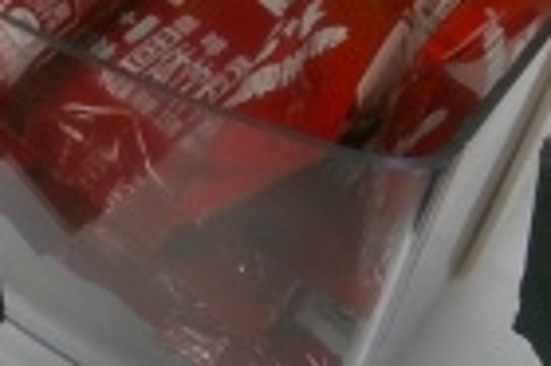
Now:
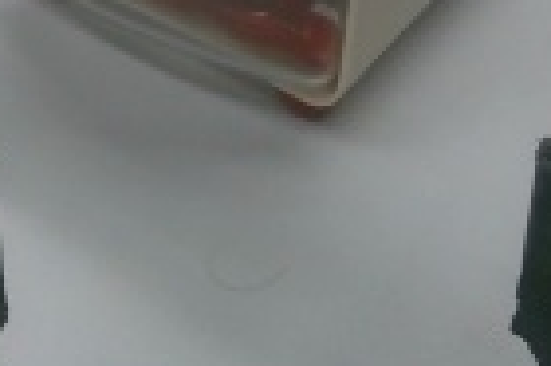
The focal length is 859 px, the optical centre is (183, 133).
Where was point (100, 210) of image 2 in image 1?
out of view
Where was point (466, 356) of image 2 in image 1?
out of view
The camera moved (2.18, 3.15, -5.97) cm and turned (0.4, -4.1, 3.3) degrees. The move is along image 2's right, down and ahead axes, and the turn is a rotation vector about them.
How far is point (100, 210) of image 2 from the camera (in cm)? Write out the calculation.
Same point in image 1: out of view, so can't triangulate
Depth by eye ≈ 20.3 cm
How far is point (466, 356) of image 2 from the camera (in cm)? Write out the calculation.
Same point in image 1: out of view, so can't triangulate
Depth by eye ≈ 17.3 cm
